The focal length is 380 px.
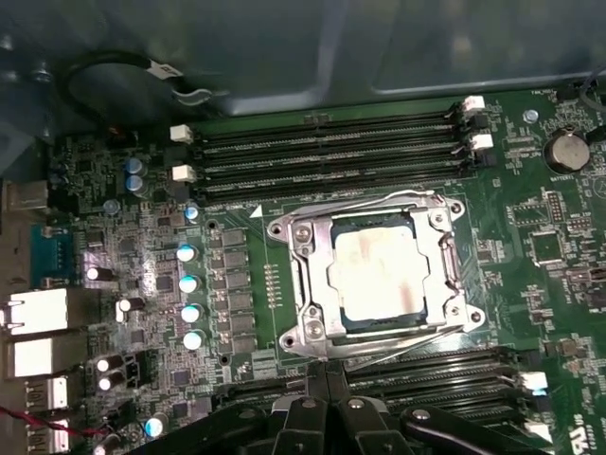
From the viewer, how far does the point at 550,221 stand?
0.199m

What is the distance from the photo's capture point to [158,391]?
179 mm

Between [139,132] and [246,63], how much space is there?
0.074 meters

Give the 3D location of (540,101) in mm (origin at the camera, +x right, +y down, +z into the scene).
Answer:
(135, -74, 210)

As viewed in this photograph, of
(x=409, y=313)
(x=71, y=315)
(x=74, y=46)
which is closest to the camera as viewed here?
(x=74, y=46)

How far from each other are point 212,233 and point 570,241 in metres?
0.189

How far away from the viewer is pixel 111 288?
186 mm

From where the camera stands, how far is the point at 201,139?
0.192m

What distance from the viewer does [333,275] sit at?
0.605 ft

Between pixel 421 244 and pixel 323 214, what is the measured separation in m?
0.051

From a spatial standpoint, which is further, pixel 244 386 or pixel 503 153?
pixel 503 153

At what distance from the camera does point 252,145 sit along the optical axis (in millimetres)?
199

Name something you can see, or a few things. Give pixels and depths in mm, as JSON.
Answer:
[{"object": "cpu", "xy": [379, 275], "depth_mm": 184}, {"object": "green motherboard", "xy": [238, 199], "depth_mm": 192}]

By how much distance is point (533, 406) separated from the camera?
0.167 meters

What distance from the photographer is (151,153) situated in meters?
0.197

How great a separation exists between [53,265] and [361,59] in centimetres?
17.4

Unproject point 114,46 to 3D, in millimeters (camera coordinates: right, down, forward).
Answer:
(-72, -71, 142)

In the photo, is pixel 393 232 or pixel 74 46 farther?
pixel 393 232
